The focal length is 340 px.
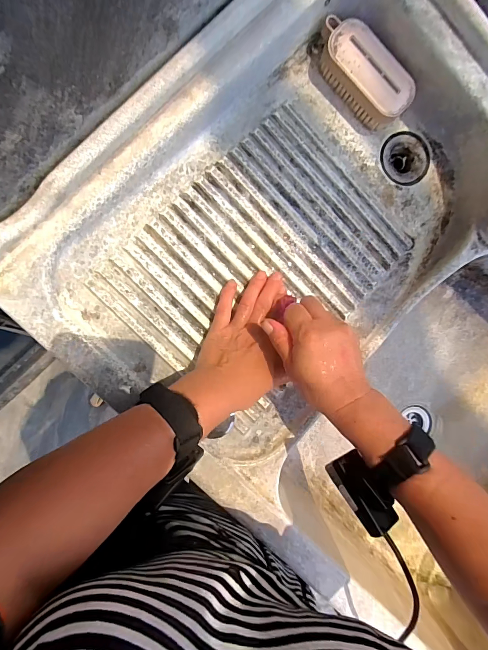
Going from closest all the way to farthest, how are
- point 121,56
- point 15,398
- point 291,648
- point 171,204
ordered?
1. point 291,648
2. point 121,56
3. point 171,204
4. point 15,398

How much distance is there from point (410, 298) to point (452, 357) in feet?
0.82

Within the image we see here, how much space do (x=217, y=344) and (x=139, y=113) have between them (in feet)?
0.79

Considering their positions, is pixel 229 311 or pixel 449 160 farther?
pixel 449 160

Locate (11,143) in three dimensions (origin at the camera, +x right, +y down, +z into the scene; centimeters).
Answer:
(-18.7, -14.6, 27.5)

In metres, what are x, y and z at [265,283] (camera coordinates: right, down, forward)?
(0.025, -0.048, 0.396)

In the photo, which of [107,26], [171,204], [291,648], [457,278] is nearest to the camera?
[291,648]

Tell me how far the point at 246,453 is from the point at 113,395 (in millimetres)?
162

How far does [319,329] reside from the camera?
12.49 inches

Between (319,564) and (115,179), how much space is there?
0.48 metres

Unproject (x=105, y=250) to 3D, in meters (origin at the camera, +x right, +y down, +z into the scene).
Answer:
(-0.151, -0.081, 0.373)

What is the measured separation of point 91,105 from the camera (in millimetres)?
310

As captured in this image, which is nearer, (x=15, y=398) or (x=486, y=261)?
(x=486, y=261)

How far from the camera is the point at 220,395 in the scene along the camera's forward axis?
0.32 metres

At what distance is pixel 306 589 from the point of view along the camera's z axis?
0.41 meters

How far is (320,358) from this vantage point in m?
0.31

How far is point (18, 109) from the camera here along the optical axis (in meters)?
0.26

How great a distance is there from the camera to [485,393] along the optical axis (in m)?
0.63

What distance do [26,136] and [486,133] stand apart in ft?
1.59

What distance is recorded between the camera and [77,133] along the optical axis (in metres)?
0.32

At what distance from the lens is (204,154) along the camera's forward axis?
1.317 ft

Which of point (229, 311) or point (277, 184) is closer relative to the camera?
point (229, 311)

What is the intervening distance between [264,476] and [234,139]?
15.68 inches
